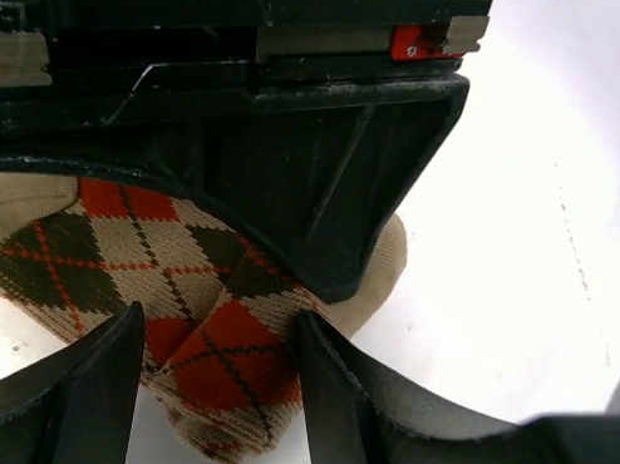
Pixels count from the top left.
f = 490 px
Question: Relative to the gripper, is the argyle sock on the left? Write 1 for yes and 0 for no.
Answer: 1

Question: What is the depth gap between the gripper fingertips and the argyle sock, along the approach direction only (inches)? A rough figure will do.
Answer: Along where the gripper points, the separation between its tips and the argyle sock is 1 inch.

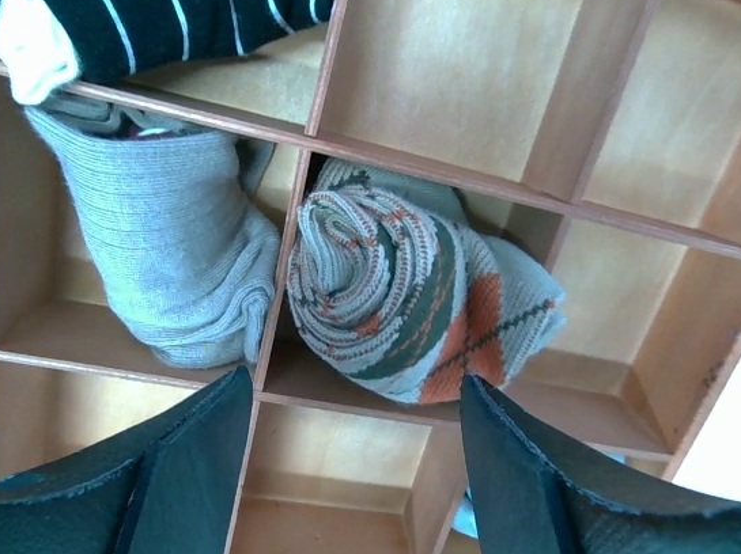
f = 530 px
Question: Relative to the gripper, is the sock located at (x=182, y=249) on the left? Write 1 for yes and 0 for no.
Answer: 1

